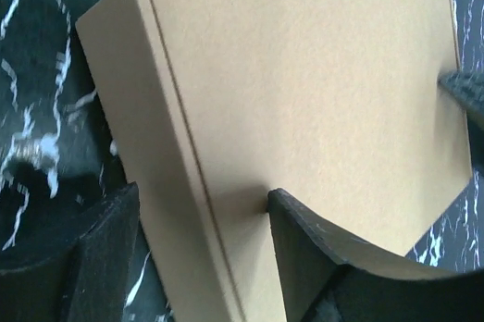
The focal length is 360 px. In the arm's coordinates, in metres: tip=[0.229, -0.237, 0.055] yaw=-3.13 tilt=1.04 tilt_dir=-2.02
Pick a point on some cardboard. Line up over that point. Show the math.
Cardboard: pixel (250, 80)
Going straight down, the gripper lands at: (204, 197)
Error right in the picture ≈ 0.011 m
Error up in the picture ≈ 0.048 m
Picture right, in the arm's axes = (cos(yaw), sin(yaw)) = (cos(-3.13), sin(-3.13)) = (-1.000, -0.012)
Picture up, in the arm's axes = (-sin(yaw), cos(yaw)) = (0.012, -1.000)
Move = error right × picture right + error up × picture up = 0.011 × (-1.000, -0.012) + 0.048 × (0.012, -1.000) = (-0.010, -0.048) m
New position = tip + move = (0.229, -0.237) + (-0.010, -0.048) = (0.219, -0.285) m
Length of the move = √((-0.010)² + (-0.048)²) = 0.049 m
Lined up before moving (within 0.02 m)? 0.049 ≥ 0.02, so no
